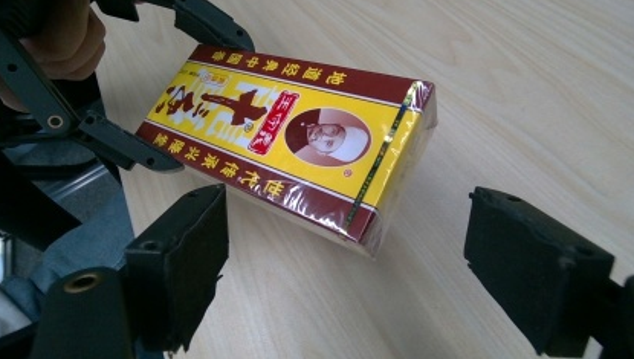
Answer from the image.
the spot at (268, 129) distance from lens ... 12 centimeters
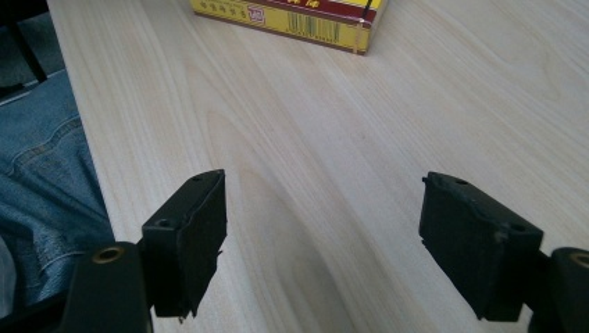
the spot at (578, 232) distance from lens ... 13 centimeters
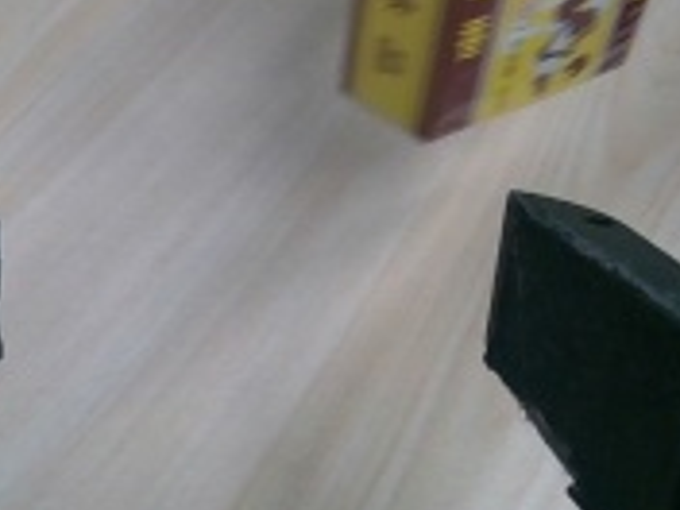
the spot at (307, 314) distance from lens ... 20 centimeters
